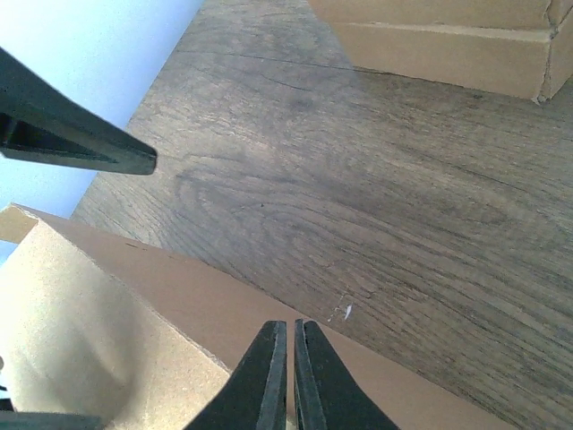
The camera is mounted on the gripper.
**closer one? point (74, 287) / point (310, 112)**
point (74, 287)

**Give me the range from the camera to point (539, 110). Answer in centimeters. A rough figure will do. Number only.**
25

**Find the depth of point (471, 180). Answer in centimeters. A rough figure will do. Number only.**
26

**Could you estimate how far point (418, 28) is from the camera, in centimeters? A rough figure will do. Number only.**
26

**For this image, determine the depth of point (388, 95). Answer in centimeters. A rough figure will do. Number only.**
33

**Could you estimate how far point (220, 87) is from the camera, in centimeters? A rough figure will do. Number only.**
48

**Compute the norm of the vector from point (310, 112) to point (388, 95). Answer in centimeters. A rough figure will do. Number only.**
8

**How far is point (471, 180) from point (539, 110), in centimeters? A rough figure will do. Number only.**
7

